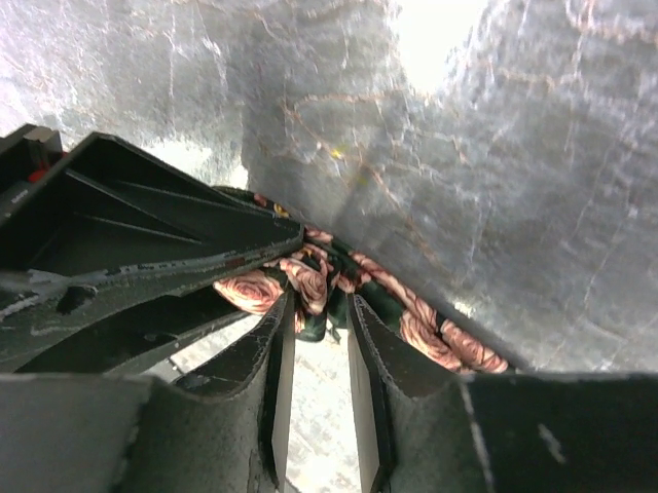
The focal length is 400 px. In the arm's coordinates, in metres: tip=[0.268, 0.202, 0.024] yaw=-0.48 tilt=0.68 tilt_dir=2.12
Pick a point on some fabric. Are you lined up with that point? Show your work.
Fabric: pixel (325, 271)
Where the gripper would land if it went straight down: (321, 303)
Offset right in the picture: about -0.003 m
Offset up in the picture: about 0.010 m
Picture right, in the arm's axes = (cos(yaw), sin(yaw)) = (cos(-0.48), sin(-0.48)) = (0.887, -0.462)
Picture up, in the arm's axes = (-sin(yaw), cos(yaw)) = (0.462, 0.887)
Move = offset right * picture right + offset up * picture up = -0.003 * (0.887, -0.462) + 0.010 * (0.462, 0.887) = (0.002, 0.010) m
Target = tip + move = (0.268, 0.202) + (0.002, 0.010) = (0.270, 0.212) m
Distance to move = sqrt(0.002^2 + 0.010^2) = 0.010 m
Lined up (within 0.02 m)? 0.010 < 0.02, so yes
